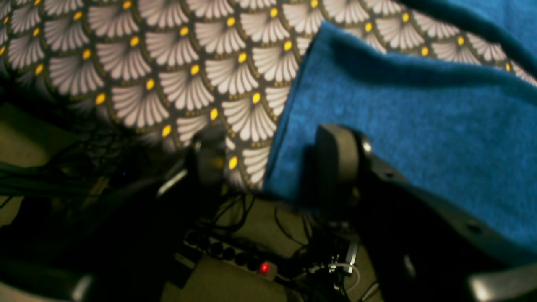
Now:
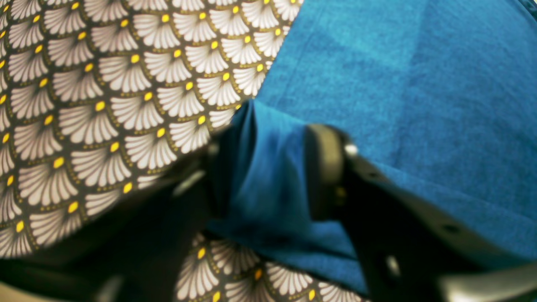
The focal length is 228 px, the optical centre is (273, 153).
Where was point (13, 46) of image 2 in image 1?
out of view
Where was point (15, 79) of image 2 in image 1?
out of view
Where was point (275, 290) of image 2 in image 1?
[422, 32]
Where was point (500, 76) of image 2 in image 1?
out of view
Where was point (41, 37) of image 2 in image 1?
out of view
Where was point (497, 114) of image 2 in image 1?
out of view
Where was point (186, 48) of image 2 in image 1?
out of view
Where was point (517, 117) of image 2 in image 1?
out of view
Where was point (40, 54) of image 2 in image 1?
out of view
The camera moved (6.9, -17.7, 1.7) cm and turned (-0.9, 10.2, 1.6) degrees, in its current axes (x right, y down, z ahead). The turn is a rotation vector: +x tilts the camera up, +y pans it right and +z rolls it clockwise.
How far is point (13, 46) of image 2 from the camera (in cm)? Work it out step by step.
Same point in image 1: out of view, so can't triangulate
Depth: about 14.2 cm
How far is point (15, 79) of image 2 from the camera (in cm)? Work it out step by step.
Same point in image 1: out of view, so can't triangulate
Depth: about 13.8 cm
